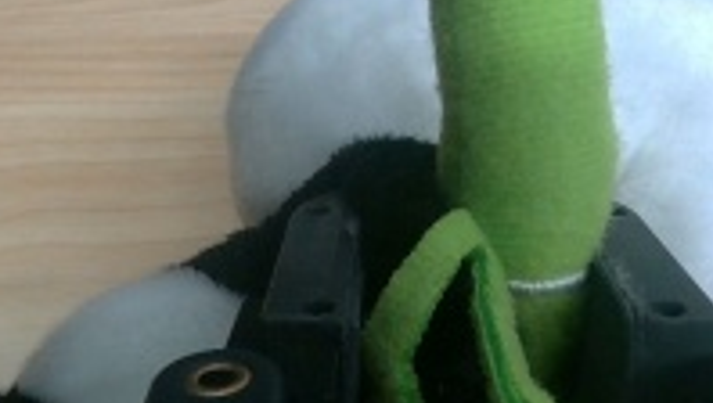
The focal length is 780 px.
Give me the depth of the spot at pixel (12, 170).
A) 48.2 cm
B) 23.2 cm
B)

How far off is the spot at pixel (624, 124) from whoever took this picture?
A) 5.6 cm
B) 9.7 cm
B)

Say the depth of the spot at pixel (88, 221).
A) 10.5 cm
B) 4.9 cm
C) 48.4 cm
D) 22.5 cm
D)

Tell me whether the spot at pixel (613, 401) is closer to the camera than the spot at pixel (27, 167).
A) No
B) Yes
B)

For this photo, is the spot at pixel (210, 12) or the spot at pixel (9, 264) closer to the camera?
A) the spot at pixel (9, 264)
B) the spot at pixel (210, 12)
A)

If I drew a straight line from the spot at pixel (624, 124) to the spot at pixel (27, 167), how long would it be?
A) 18.8 cm
B) 12.7 cm
A)

